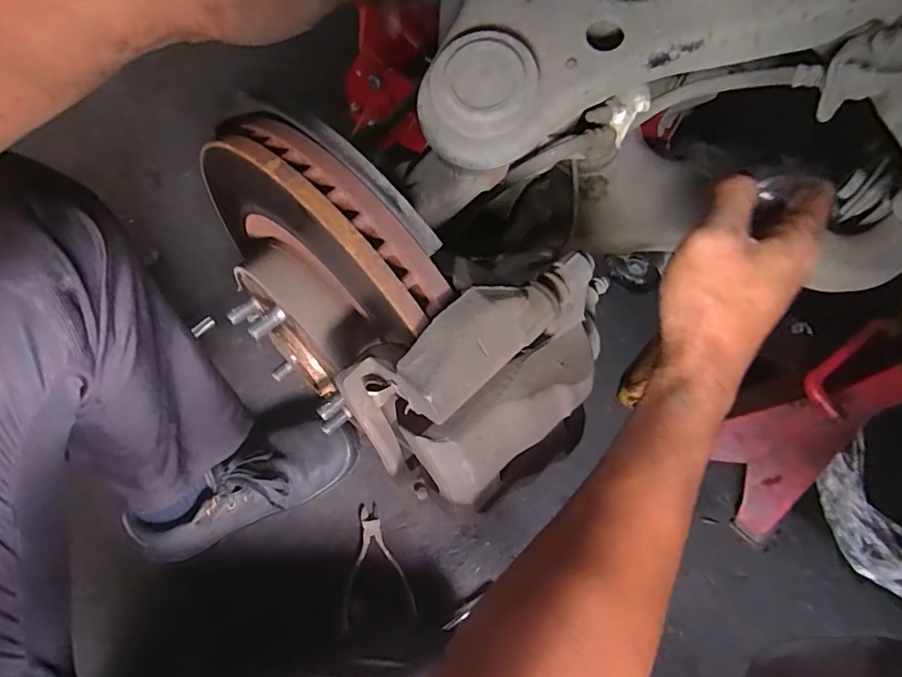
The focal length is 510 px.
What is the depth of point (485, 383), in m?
0.242
